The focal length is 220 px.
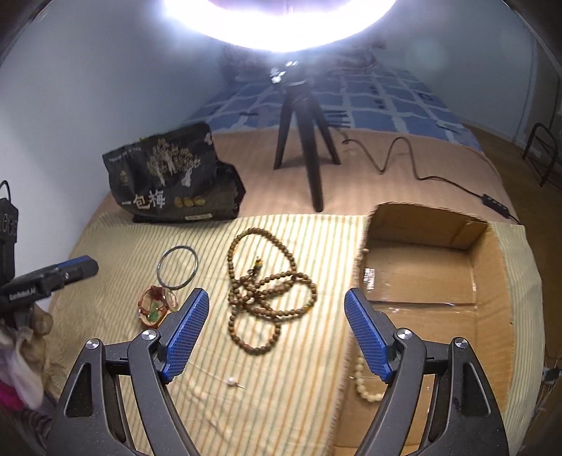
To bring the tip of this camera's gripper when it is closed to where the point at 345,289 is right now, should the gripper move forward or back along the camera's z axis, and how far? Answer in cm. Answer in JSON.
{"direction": "forward", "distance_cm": 9.6}

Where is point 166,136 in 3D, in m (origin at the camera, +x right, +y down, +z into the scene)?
(-0.142, -0.125, 0.234)

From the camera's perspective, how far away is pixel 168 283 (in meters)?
0.271

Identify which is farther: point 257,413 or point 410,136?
point 410,136

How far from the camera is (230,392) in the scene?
0.582 feet

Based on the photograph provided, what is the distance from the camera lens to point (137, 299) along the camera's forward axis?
262mm

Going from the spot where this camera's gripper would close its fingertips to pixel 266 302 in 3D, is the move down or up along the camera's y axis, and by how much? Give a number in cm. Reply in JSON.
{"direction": "down", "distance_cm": 4.1}

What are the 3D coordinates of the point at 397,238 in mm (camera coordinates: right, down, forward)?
(146, 7, 232)

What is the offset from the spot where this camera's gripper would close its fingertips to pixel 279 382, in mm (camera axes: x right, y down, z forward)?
(2, 113, 49)

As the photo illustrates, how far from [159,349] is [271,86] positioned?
947 mm

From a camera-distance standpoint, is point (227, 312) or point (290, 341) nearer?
point (290, 341)

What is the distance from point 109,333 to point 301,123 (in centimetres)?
41.2

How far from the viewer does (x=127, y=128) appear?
0.485 m

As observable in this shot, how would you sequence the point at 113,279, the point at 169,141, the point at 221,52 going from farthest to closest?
1. the point at 221,52
2. the point at 113,279
3. the point at 169,141

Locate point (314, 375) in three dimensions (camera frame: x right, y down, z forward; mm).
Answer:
(38, 140, 177)

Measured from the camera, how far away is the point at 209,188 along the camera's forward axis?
26.8 cm

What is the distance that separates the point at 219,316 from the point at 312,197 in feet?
0.669

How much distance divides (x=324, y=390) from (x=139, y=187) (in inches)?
14.88

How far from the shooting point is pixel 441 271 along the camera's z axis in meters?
0.201

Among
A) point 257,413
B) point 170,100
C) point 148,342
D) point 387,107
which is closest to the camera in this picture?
point 148,342

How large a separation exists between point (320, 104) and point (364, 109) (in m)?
0.135

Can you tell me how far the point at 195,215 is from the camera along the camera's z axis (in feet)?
1.014

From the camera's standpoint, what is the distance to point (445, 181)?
0.292 m

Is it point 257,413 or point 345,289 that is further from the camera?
point 345,289

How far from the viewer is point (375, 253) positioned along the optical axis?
0.235 m

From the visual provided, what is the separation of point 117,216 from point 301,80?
0.449m

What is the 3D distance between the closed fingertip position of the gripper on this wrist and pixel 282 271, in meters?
0.126
